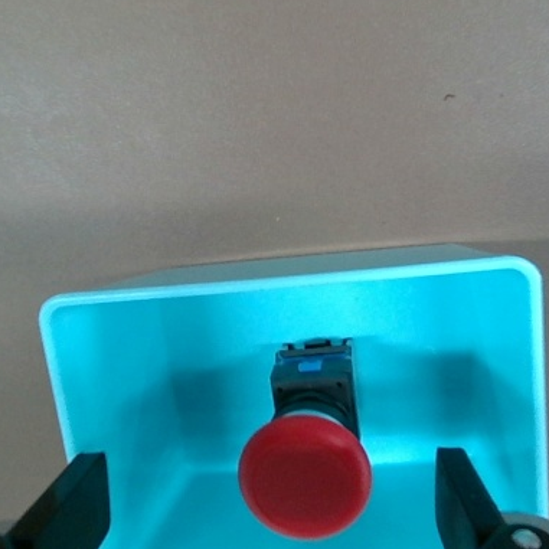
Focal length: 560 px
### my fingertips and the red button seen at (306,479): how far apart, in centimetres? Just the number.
1.5

